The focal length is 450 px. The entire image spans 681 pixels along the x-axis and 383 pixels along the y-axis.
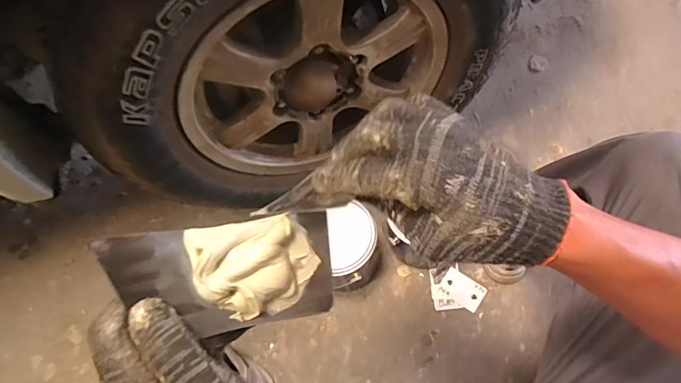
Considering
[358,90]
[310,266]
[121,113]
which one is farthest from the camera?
[358,90]

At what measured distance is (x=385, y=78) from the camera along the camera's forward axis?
79.8 centimetres

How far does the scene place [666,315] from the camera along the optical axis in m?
0.275

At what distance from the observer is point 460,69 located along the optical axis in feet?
2.479

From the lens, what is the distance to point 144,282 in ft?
0.847

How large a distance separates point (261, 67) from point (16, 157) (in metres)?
0.330

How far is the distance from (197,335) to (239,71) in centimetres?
44.2

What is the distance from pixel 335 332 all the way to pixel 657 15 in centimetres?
112.0

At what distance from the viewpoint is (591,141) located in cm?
98.9

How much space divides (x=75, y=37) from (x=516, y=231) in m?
0.495

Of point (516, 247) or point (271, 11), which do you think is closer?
point (516, 247)

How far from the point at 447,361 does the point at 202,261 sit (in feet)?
2.237

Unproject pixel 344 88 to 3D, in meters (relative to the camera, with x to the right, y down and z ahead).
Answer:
(0.008, -0.171, 0.743)

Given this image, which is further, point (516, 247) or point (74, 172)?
point (74, 172)

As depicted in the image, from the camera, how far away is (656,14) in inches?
43.27

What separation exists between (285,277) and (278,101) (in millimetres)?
489

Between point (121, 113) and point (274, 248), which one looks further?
point (121, 113)

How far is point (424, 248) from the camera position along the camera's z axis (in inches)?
10.77

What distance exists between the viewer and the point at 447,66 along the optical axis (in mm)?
750

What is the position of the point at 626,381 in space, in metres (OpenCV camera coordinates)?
(0.262, 0.174, 0.391)

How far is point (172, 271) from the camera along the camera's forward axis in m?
0.264

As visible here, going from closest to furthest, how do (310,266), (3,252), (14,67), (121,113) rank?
(310,266) → (121,113) → (14,67) → (3,252)

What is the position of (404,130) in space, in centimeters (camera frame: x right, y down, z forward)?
(3.9, -3.7, 26.7)
